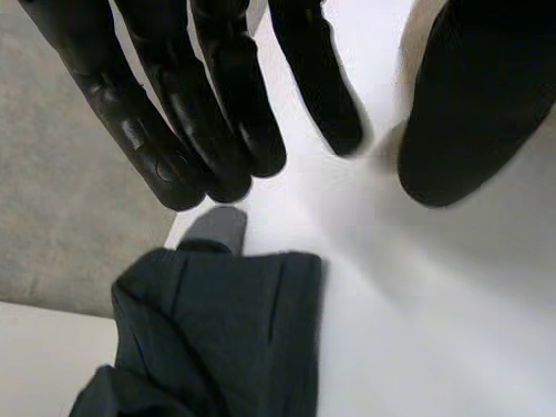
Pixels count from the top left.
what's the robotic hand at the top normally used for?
Grasping and handling objects

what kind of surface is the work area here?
It's a smooth, plain white tabletop.

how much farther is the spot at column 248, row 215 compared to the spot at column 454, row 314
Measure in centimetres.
19.5 centimeters

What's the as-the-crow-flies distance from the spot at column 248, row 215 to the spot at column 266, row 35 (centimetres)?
22.9 centimeters

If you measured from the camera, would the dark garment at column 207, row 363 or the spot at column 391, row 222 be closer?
The spot at column 391, row 222

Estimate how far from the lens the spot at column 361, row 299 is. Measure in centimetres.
23.0 centimeters

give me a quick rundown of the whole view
A black robotic hand reaches in from the top over a white surface, with its fingers spread. Below it lies a dark piece of fabric with a grey rounded thing poking out beside its top edge. A grey-brown floor shows at the left.

